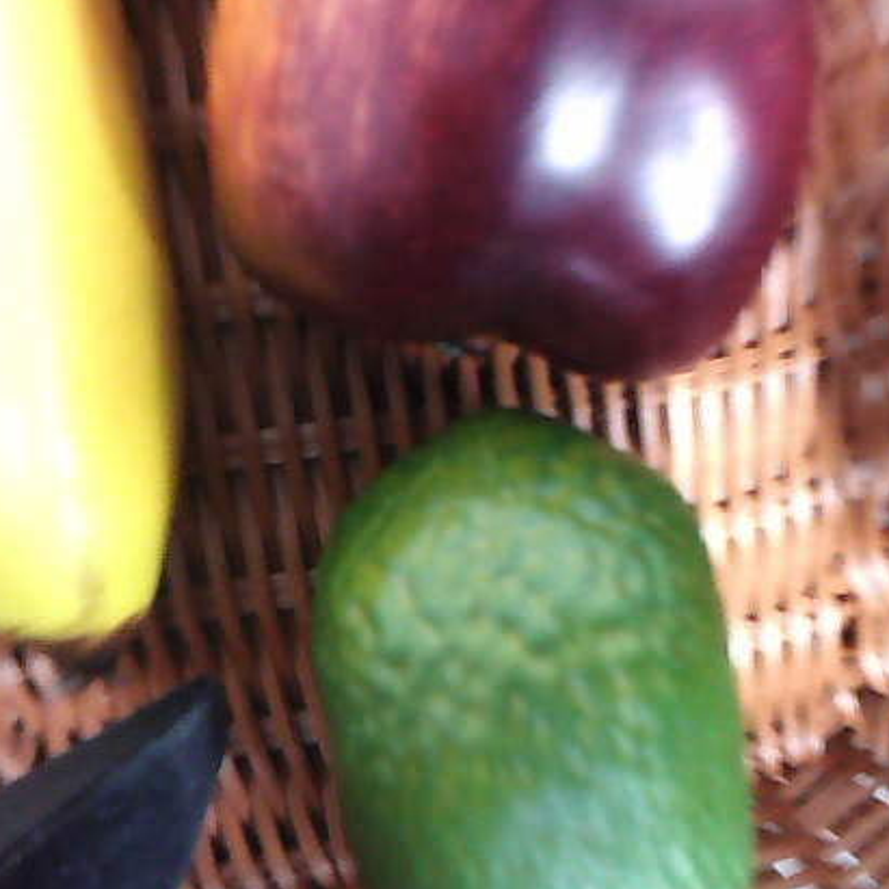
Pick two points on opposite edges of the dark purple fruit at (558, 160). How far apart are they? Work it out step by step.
Real size ≈ 6.0 cm
Edge pixels: (213, 160), (805, 160)
Size in the image = 805 - 213 = 592 px
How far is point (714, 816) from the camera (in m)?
0.11
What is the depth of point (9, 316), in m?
0.10
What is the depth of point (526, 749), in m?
0.10
